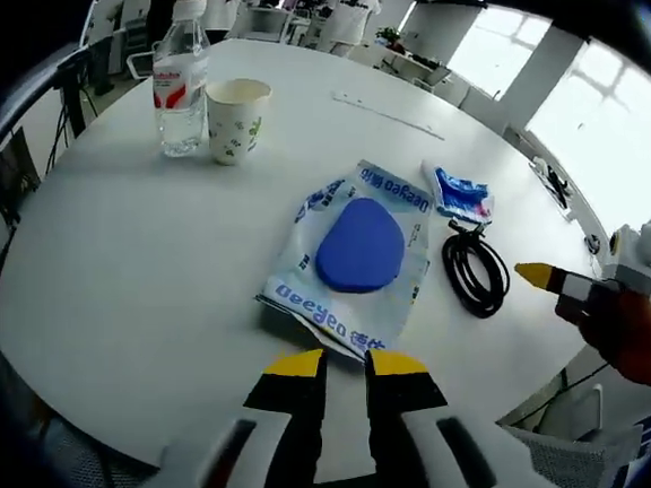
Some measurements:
Estimate the camera's range to the surface at (333, 308). Use m. 0.169
Find the depth of the surface at (467, 373). Use m. 0.174
Which is at less depth: the surface at (178, 368) or the surface at (482, 131)? surface at (178, 368)
Any idea how far the surface at (178, 368) is from the surface at (467, 373) in m? 0.244
Which object has the greater depth, the surface at (242, 360) or the surface at (404, 315)? surface at (404, 315)
